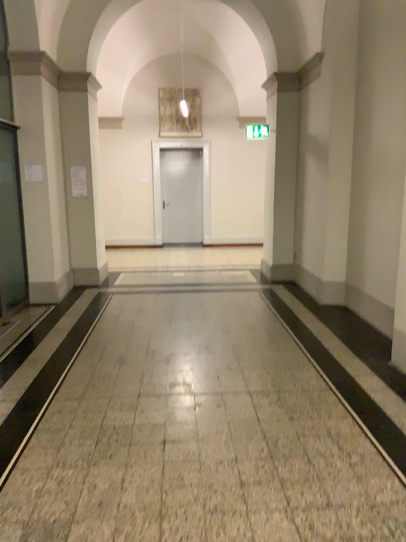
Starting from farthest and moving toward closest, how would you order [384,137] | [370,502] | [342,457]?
[384,137]
[342,457]
[370,502]

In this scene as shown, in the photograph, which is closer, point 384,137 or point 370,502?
point 370,502

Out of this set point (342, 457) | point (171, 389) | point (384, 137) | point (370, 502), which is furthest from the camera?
point (384, 137)

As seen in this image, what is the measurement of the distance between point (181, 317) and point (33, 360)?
1645 mm

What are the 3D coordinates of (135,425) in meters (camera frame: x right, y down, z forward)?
(-0.42, 1.01, 2.85)

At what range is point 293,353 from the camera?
403cm

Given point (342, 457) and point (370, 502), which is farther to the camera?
point (342, 457)

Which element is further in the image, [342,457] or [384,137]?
[384,137]

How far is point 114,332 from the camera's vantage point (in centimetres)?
456

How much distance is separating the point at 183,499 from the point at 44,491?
27.7 inches

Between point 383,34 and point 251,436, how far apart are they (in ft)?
13.0

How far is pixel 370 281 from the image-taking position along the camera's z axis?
15.8 feet

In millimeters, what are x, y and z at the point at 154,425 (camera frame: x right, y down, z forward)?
(-300, 1007, 2846)

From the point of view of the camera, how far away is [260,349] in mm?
4121

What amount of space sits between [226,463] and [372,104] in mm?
3831

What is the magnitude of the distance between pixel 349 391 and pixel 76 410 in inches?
77.8

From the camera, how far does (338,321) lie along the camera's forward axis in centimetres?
484

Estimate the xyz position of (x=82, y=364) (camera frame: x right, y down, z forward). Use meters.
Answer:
(-1.00, 0.83, 3.80)

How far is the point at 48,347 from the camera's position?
4109mm

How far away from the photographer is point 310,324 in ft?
15.1

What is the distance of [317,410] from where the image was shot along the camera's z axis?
9.96 feet

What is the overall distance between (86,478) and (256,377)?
63.3 inches

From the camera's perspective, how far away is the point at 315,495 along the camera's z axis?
220cm
